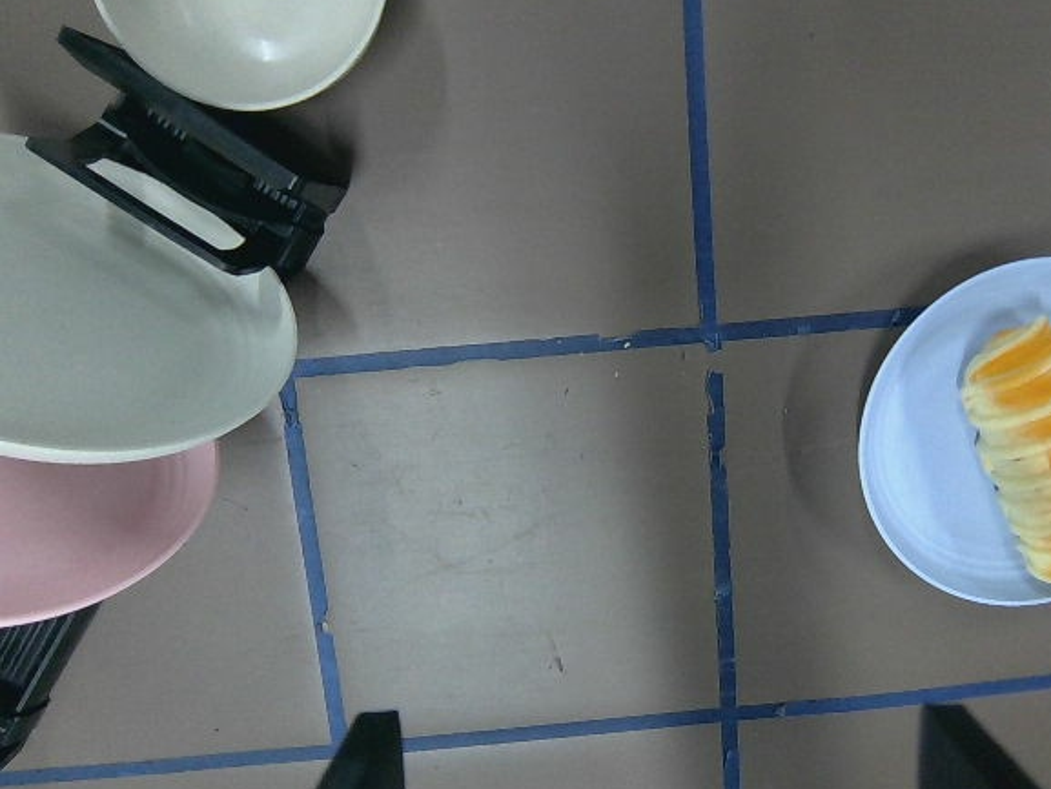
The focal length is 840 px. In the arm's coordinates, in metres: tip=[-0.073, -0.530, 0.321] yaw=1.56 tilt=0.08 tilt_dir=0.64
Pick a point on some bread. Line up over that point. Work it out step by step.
Bread: at (1033, 407)
Going straight down, the gripper lands at: (587, 425)
Error right in the image ≈ 0.235 m
Error up in the image ≈ 0.012 m
Image right, in the arm's axes = (cos(yaw), sin(yaw)) = (cos(1.56), sin(1.56)) = (0.011, 1.000)
Image up, in the arm's axes = (-sin(yaw), cos(yaw)) = (-1.000, 0.011)
Move = error right × image right + error up × image up = 0.235 × (0.011, 1.000) + 0.012 × (-1.000, 0.011) = (-0.009, 0.235) m
Goal = tip + move = (-0.073, -0.530) + (-0.009, 0.235) = (-0.082, -0.295) m
Length of the move = √((-0.009)² + 0.235²) = 0.235 m
Lined up before moving (within 0.02 m)? 0.235 ≥ 0.02, so no
